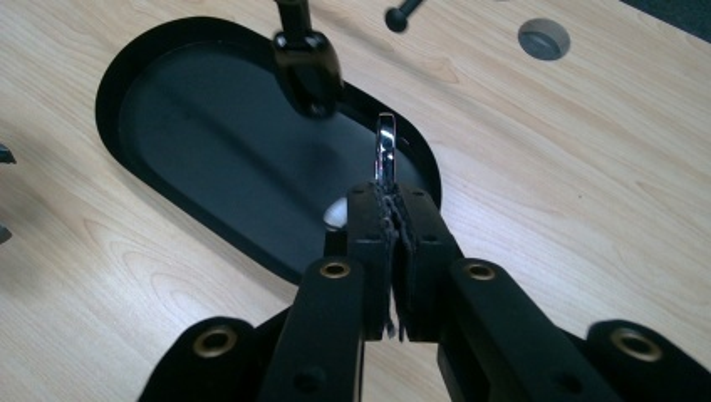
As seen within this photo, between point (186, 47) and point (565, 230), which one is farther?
point (186, 47)

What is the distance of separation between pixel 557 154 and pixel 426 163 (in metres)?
0.118

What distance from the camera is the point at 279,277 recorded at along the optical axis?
272mm

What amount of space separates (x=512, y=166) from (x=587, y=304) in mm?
120

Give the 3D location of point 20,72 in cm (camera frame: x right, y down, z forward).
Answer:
(-30.3, -11.8, 32.9)

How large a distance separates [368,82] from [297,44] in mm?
126

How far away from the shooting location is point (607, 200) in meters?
0.299

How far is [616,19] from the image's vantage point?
0.353 m

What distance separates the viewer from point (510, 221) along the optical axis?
29.2 centimetres

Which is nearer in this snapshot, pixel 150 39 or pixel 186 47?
pixel 150 39

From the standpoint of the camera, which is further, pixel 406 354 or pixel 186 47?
pixel 186 47

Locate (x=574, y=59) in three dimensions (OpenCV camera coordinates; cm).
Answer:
(20.7, -13.4, 33.9)

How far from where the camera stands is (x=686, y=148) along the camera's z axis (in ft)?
1.031

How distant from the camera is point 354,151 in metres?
0.306

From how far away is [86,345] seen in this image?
0.865 feet

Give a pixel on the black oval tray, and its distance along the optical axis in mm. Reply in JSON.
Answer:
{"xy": [133, 67], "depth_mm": 317}

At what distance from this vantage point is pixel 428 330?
0.271 feet

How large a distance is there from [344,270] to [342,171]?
0.750 feet
